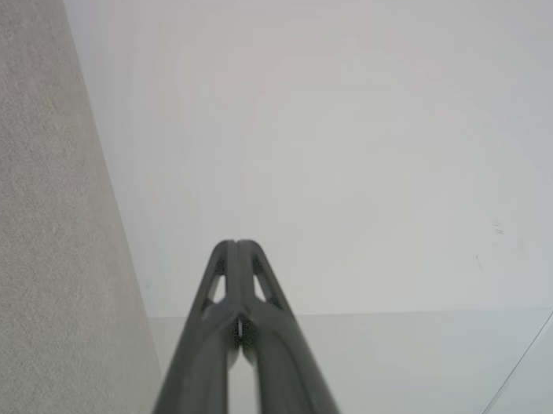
From where the camera is, is the spot at (20, 92) the more distant one compared to the spot at (115, 383)? Reply YES or NO. -> NO
Find which of the spot at (55, 129) and the spot at (82, 152) lies farther from the camera. -> The spot at (82, 152)
How much extra depth does the spot at (106, 393) have over the spot at (61, 372)? (in metres) A rough figure will do. -> Roughly 0.08 m
What's the camera's distance to the spot at (36, 229)? (in metres) A rough figure will do. -> Roughly 0.23 m
So how far is the spot at (106, 393) from the spot at (82, 152)? (in metres) A rough figure will do. -> Roughly 0.21 m
